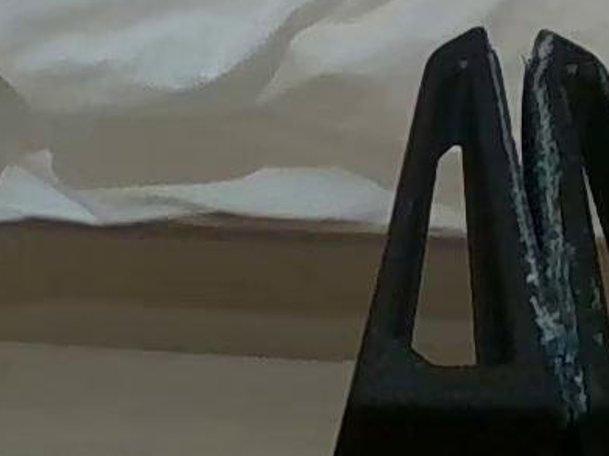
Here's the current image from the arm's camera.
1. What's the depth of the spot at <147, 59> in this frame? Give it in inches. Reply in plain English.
The distance between the lens and the spot at <147, 59> is 22.8 inches.
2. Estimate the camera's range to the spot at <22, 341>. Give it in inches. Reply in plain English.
The distance from the camera to the spot at <22, 341> is 43.5 inches.
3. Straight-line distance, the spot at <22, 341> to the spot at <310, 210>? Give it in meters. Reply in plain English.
Straight-line distance, the spot at <22, 341> to the spot at <310, 210>: 0.489 meters.
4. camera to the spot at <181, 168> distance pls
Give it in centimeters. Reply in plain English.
In camera coordinates, the spot at <181, 168> has a depth of 70.8 centimeters.
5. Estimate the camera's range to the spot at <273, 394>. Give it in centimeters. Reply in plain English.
The range from the camera to the spot at <273, 394> is 103.2 centimeters.
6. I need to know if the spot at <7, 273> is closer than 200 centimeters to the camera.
yes
